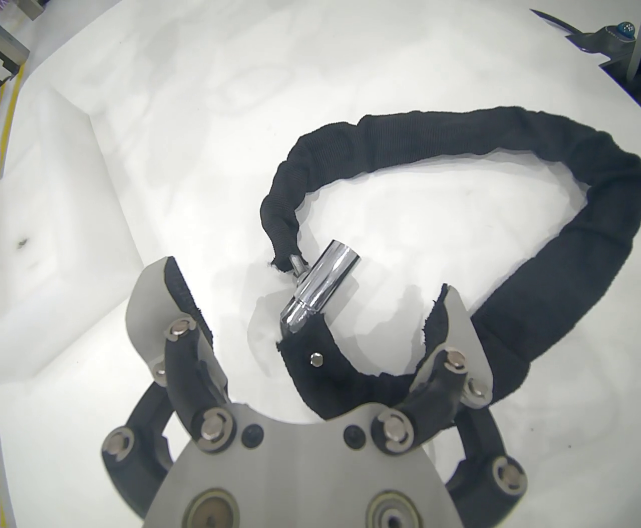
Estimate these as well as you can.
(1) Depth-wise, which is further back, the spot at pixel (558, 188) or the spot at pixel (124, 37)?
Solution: spot at pixel (124, 37)
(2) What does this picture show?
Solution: A two-fingered gripper is reaching over a black fabric-covered chain lock lying in a loop on a white surface.
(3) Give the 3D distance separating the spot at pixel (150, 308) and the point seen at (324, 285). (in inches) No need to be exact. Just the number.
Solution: 3
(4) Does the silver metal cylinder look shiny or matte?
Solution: It looks shiny, with bright reflections along its surface.
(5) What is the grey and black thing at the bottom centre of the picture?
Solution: a robot gripper
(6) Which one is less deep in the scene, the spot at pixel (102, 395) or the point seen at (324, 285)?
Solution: point seen at (324, 285)
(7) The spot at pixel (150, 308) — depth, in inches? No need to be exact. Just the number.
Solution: 3
